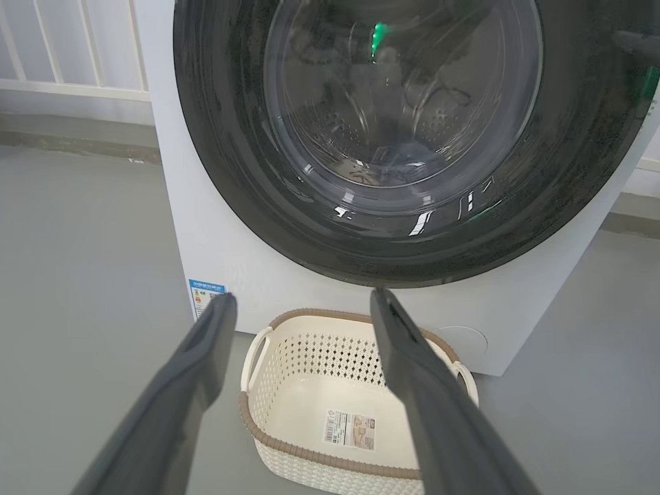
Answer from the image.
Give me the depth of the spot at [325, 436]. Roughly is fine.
approximately 49 centimetres
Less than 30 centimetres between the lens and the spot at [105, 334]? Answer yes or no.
no
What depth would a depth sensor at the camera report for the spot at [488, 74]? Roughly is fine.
approximately 35 centimetres
